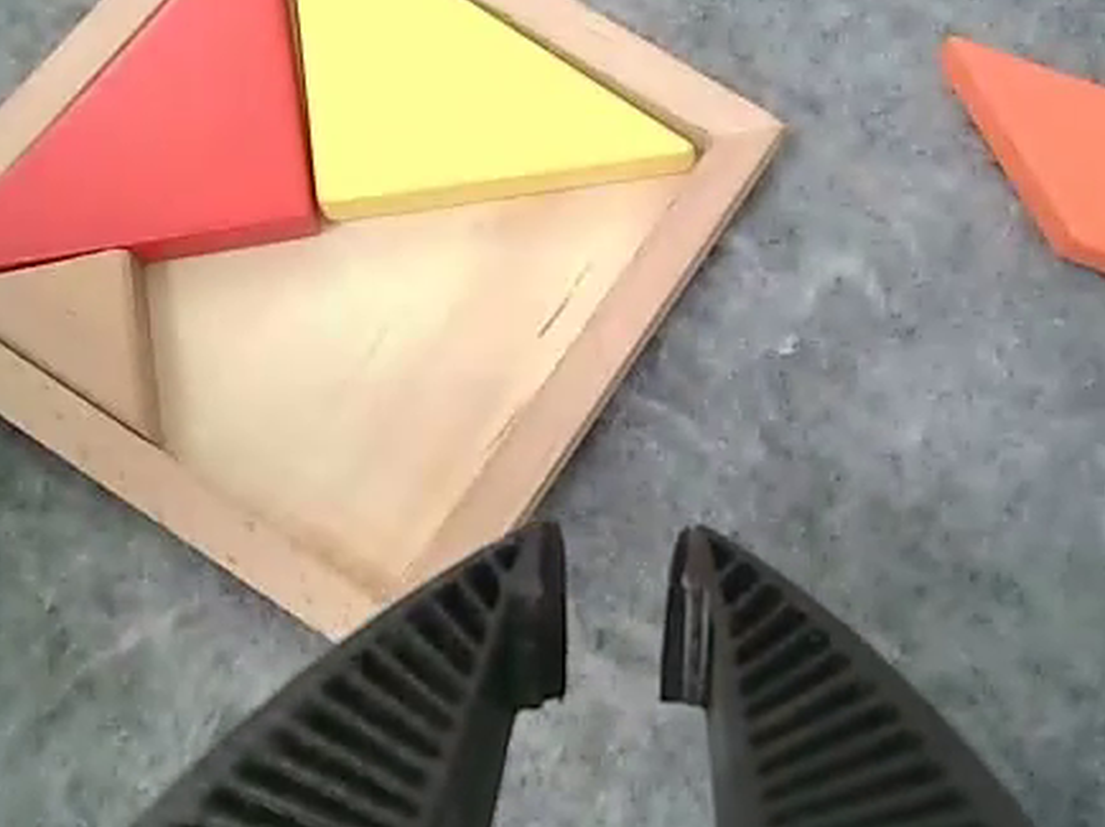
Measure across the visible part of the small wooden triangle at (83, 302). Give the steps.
Physical span ≈ 2.4 cm
Edge pixels: (41, 366), (120, 249)
Apparent span = √((120 - 41)² + (366 - 249)²) = 141 px
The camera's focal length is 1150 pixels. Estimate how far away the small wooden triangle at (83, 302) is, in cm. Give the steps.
Depth = focal length · physical span / apparent span = 1150 · 2.4 / 141 = 19.6 cm
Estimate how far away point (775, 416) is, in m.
0.209
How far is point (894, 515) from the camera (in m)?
0.204
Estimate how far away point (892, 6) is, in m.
0.237
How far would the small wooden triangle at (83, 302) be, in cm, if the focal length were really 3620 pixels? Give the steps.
Depth = focal length · physical span / apparent span = 3620 · 2.4 / 141 = 61.6 cm
